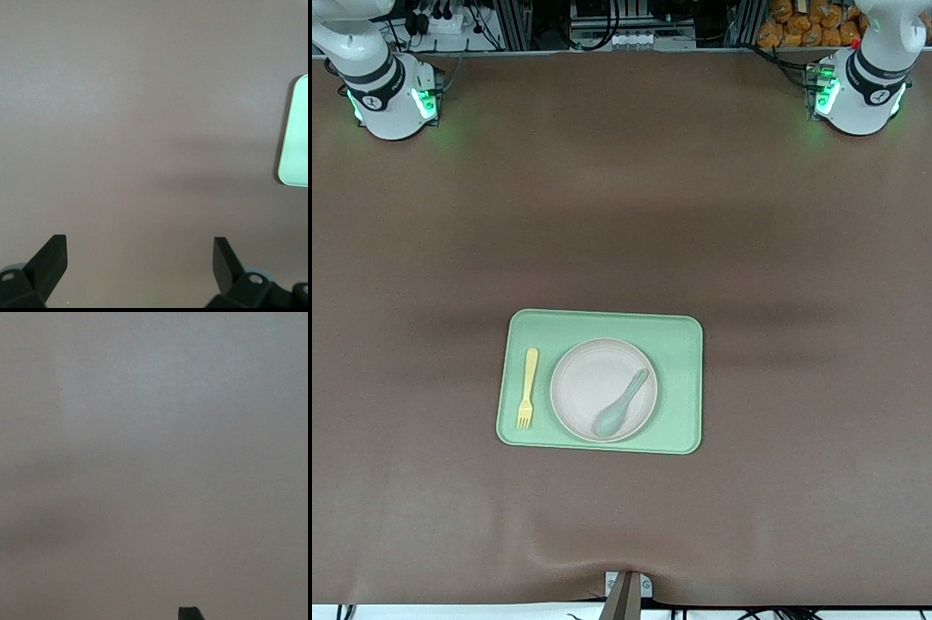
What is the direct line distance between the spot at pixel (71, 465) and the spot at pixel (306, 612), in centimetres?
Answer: 46.2 centimeters
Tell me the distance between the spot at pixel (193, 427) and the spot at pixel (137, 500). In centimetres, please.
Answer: 14.6 centimeters
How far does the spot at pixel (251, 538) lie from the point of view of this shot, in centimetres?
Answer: 66.3 centimeters
